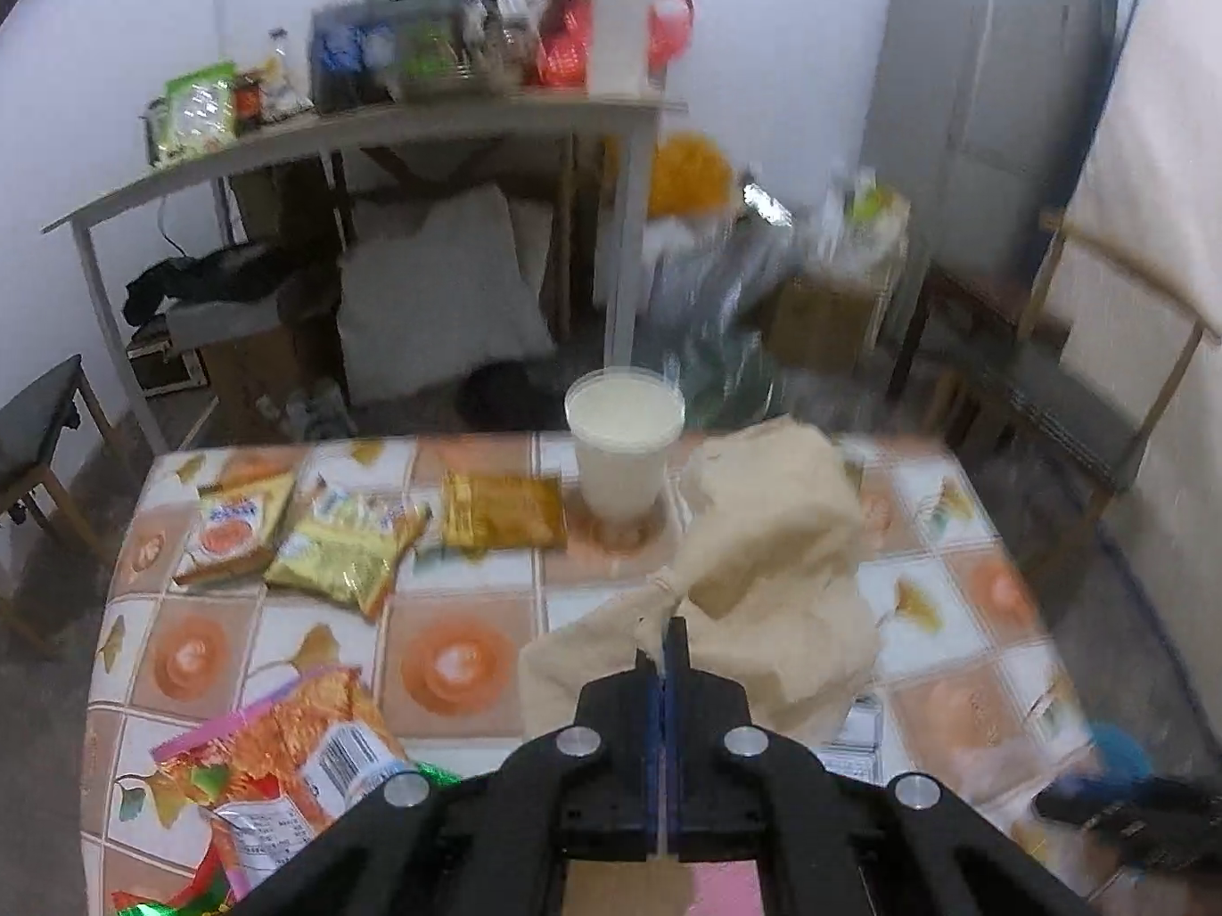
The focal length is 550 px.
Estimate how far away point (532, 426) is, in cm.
120.5
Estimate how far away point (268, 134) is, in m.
0.482
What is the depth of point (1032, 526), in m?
1.159
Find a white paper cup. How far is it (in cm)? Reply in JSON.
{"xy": [623, 414], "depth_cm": 33.9}
